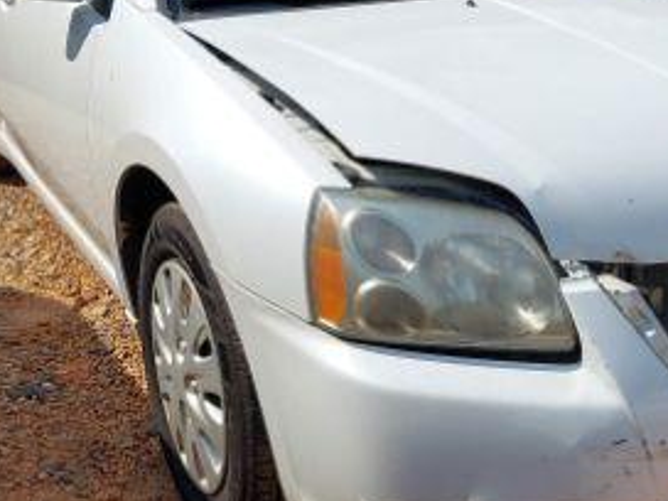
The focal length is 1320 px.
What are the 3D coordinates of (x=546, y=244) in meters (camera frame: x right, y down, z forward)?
(0.33, -0.01, 2.02)

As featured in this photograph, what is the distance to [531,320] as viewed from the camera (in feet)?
6.61

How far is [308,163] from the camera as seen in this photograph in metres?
2.18

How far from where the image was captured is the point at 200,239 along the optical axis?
244cm

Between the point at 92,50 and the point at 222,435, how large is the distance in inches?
40.5

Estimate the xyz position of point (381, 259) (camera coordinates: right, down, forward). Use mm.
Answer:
(75, 13, 2065)

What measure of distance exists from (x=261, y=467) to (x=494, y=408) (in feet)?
1.94

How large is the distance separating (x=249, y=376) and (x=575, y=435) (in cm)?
65

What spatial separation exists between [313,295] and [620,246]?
489mm

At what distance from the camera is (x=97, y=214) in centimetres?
320

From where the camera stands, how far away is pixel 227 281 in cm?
233

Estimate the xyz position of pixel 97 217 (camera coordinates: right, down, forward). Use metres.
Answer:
(-0.55, -0.08, 3.21)

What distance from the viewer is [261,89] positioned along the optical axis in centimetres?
242

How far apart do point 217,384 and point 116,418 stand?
33.9 inches

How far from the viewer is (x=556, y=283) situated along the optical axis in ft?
6.58

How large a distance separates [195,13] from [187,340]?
0.70 metres

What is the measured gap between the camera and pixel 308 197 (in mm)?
2128

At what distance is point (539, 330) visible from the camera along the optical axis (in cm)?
201
